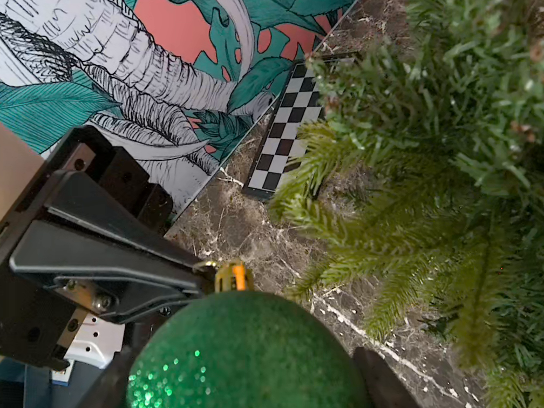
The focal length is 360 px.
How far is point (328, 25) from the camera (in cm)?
81.2
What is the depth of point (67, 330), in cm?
17.2
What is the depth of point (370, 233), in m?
0.15
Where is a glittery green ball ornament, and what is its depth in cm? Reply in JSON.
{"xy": [249, 388], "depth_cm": 6.5}
